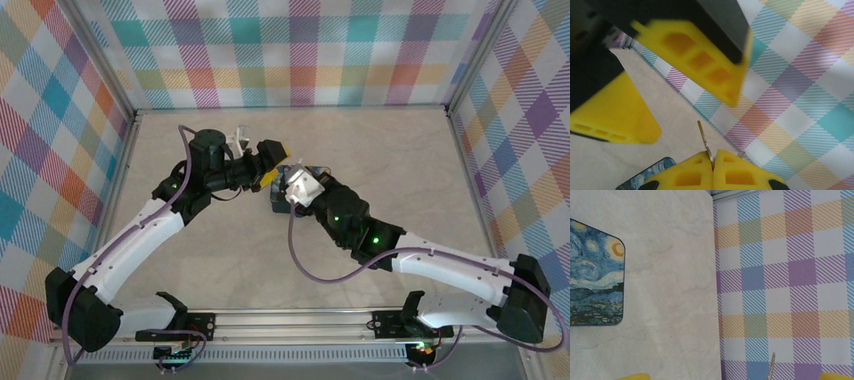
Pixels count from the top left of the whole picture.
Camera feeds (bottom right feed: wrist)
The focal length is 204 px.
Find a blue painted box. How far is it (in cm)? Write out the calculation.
Position in the image: (593, 274)
Edge pixels: (597, 229), (597, 325)
Apparent size = 325 - 229 = 96 px
Actual size ≈ 12.7 cm
Distance from the camera = focal length * actual size / apparent size = 204 * 12.7 / 96 = 27.0 cm
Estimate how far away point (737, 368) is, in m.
0.78
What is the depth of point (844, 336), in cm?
64.1
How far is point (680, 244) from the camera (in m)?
0.56
